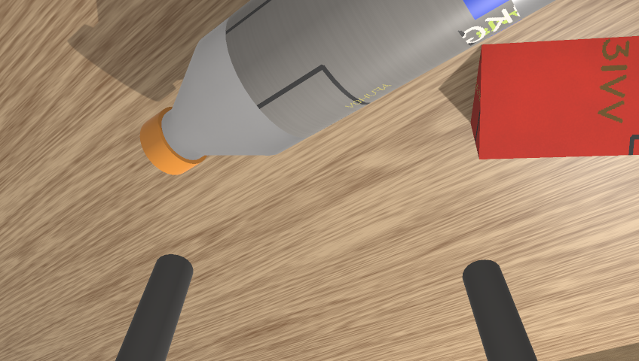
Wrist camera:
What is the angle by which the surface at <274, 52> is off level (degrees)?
About 35°

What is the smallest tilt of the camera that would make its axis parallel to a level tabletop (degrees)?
About 45°

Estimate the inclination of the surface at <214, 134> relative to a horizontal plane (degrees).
About 26°

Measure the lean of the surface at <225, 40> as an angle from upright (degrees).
About 22°

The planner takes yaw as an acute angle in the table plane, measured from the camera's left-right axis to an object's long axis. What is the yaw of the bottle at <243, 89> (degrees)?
About 37°

